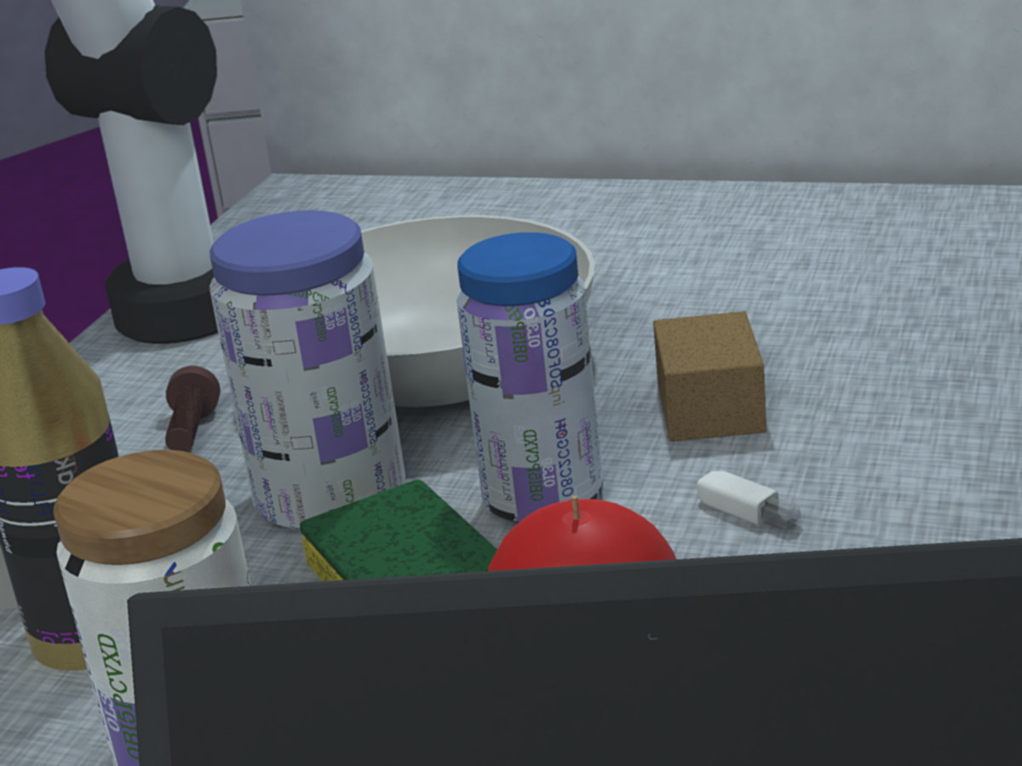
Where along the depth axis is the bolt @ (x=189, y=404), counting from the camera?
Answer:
94.2 centimeters
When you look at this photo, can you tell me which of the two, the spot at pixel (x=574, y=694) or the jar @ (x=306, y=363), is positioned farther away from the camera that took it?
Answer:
the jar @ (x=306, y=363)
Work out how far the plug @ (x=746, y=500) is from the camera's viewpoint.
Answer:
80.8 centimeters
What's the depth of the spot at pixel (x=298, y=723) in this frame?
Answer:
44.5 centimeters
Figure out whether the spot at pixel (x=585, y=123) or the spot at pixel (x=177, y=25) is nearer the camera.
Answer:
the spot at pixel (x=177, y=25)
